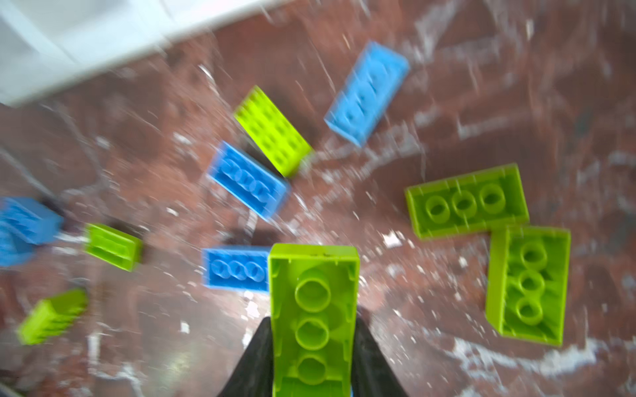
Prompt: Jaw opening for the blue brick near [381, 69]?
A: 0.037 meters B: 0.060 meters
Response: A

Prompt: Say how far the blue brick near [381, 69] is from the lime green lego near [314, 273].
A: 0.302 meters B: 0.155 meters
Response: B

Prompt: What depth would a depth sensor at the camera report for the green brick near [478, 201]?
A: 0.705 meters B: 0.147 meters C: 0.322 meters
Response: B

